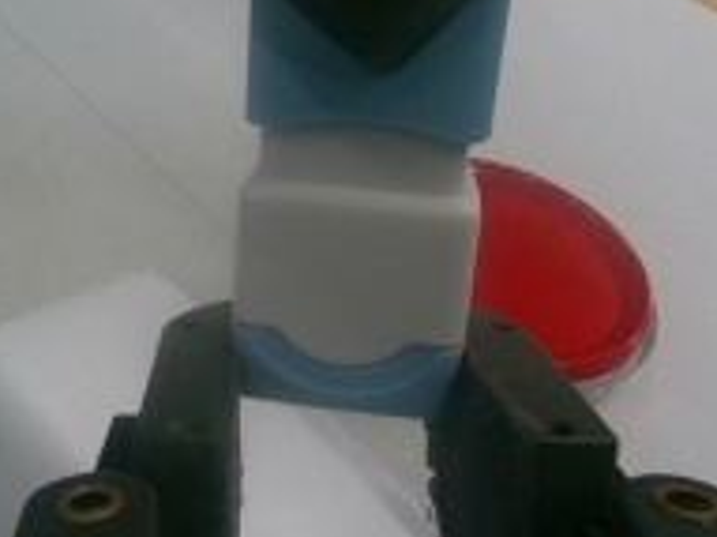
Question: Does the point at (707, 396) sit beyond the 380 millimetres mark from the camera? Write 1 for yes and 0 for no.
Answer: 0

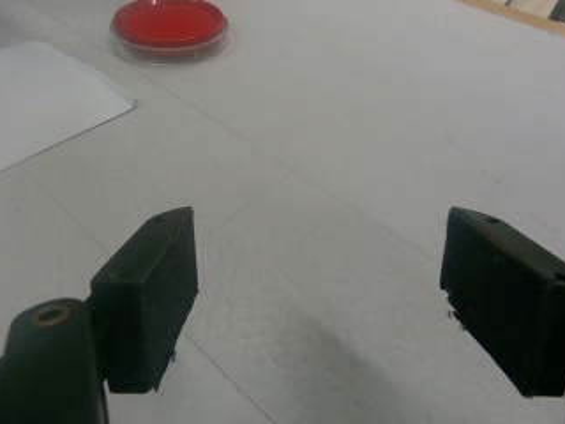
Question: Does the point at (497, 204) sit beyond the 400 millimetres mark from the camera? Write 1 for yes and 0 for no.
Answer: 0

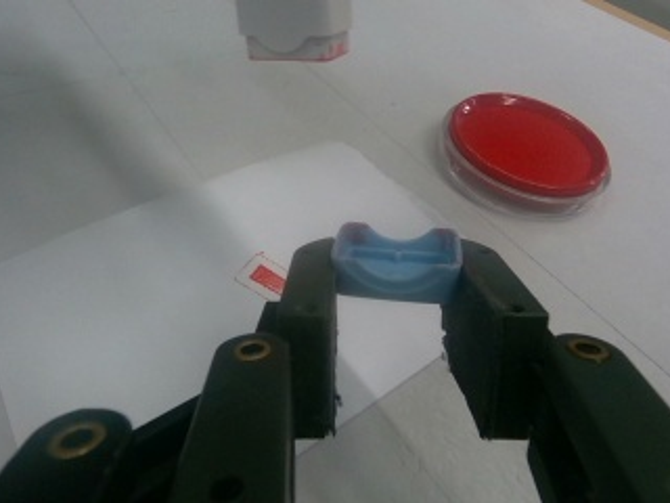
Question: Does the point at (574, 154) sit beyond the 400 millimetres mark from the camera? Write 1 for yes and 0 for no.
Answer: 0

